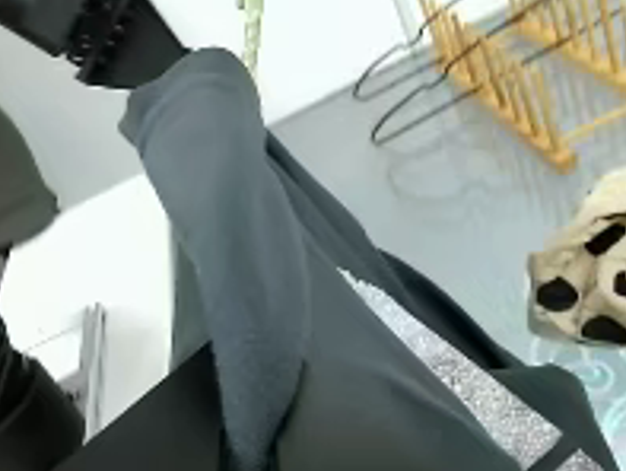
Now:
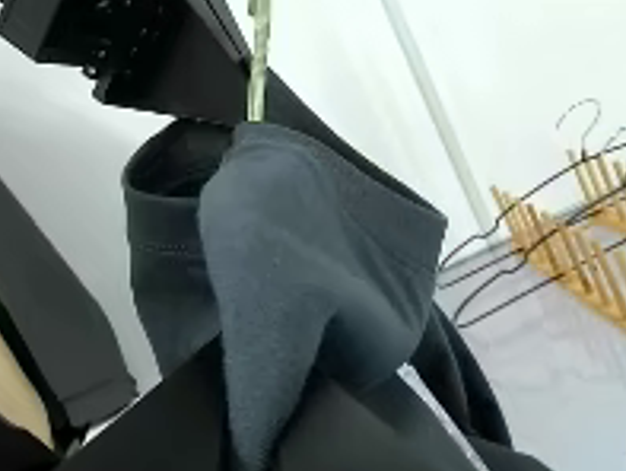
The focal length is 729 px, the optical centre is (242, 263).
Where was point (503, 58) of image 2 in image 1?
out of view
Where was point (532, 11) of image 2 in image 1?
out of view
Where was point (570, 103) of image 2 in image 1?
out of view
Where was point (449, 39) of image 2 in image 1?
out of view
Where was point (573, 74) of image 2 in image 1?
out of view
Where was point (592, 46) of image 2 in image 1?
out of view
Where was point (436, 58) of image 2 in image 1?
out of view
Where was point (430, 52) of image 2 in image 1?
out of view
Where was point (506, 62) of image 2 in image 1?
out of view
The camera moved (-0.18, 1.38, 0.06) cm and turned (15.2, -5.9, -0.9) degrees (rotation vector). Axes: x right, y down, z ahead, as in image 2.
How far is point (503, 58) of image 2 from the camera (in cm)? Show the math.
Same point in image 1: out of view, so can't triangulate
Depth by eye ≈ 111.2 cm
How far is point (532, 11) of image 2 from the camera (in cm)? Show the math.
Same point in image 1: out of view, so can't triangulate
Depth by eye ≈ 109.1 cm
